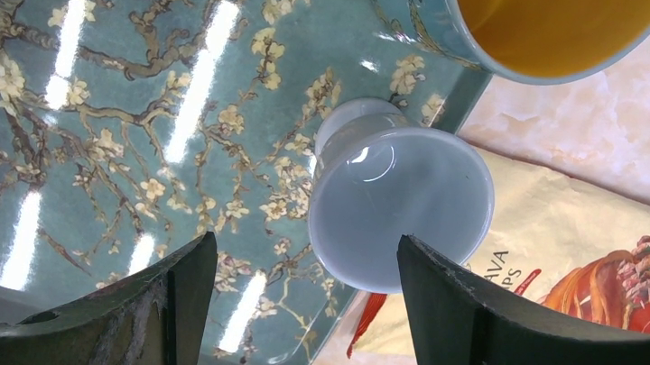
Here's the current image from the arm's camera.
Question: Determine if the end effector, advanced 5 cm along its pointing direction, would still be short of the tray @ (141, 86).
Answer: yes

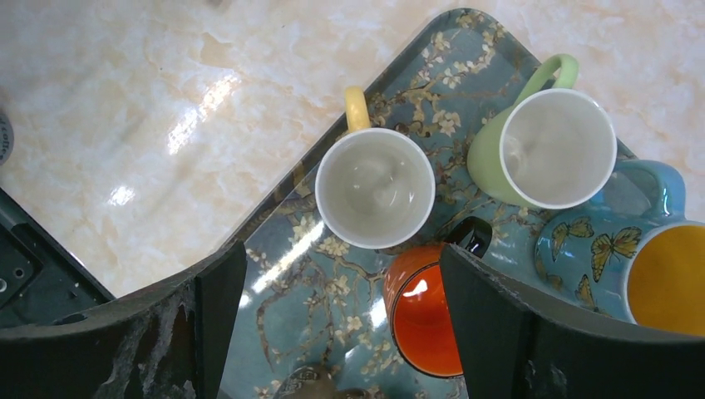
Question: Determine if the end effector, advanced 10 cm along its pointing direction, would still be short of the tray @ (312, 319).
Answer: no

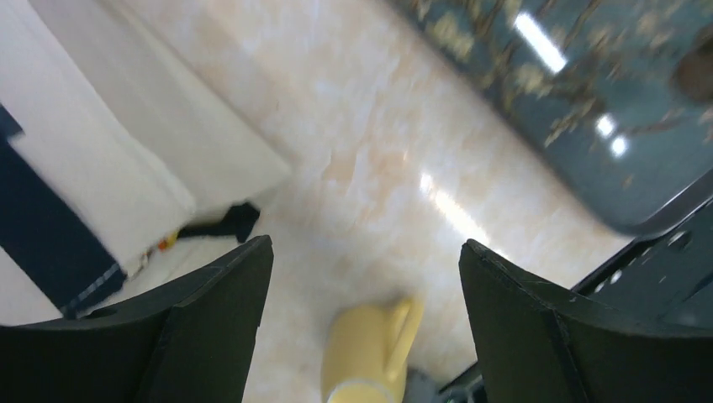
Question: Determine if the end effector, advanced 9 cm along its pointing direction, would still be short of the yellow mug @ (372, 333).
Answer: no

